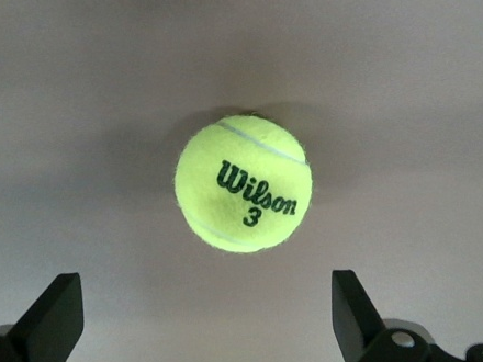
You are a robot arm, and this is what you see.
TCP to the fuzzy yellow-green tennis ball located at x=244, y=183, side/vertical/depth components?
a) right by 0.015m / up by 0.030m / forward by 0.031m
b) right by 0.015m / down by 0.030m / forward by 0.031m
a) right by 0.015m / up by 0.030m / forward by 0.031m
